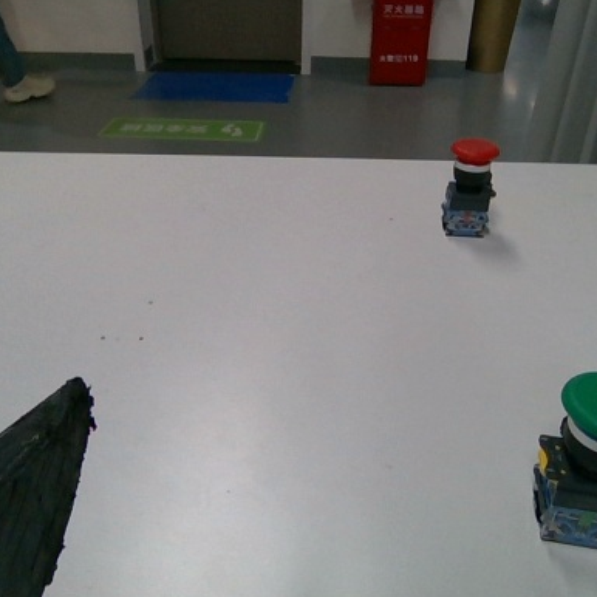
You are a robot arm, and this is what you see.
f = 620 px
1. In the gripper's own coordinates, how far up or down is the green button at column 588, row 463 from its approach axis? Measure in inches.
down by 4.9 in
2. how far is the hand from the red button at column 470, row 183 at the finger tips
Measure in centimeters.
~42.1 cm
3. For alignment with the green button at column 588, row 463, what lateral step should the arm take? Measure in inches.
right by 4.4 in
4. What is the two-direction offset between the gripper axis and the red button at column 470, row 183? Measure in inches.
right by 5.4 in; down by 4.8 in
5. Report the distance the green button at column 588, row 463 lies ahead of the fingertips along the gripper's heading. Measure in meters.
~0.096 m
